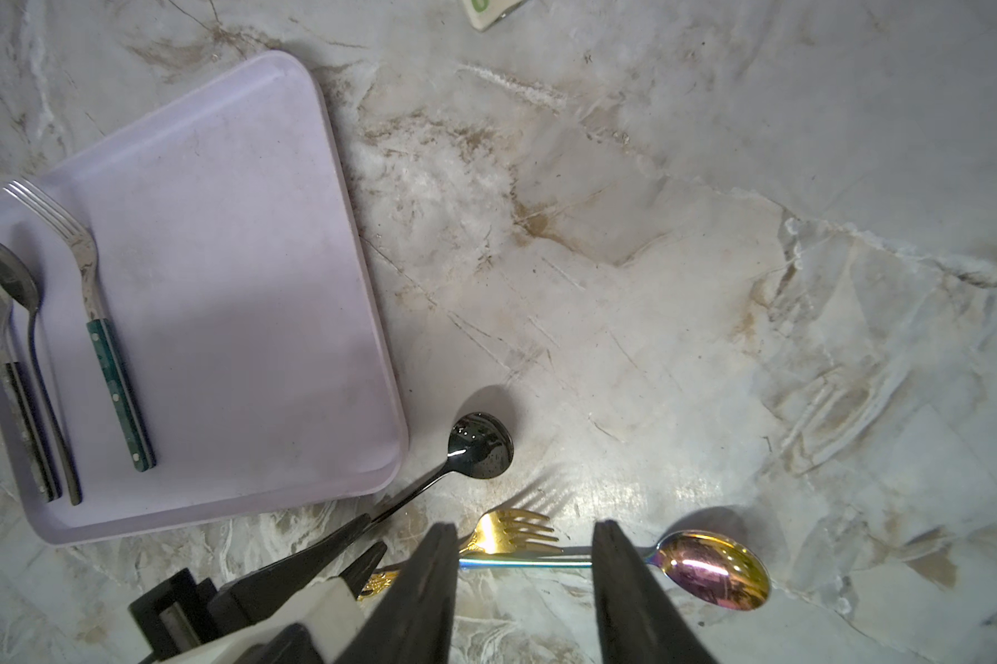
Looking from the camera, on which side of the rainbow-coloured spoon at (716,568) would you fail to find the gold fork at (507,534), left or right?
right
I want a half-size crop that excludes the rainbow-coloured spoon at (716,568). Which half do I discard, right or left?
right
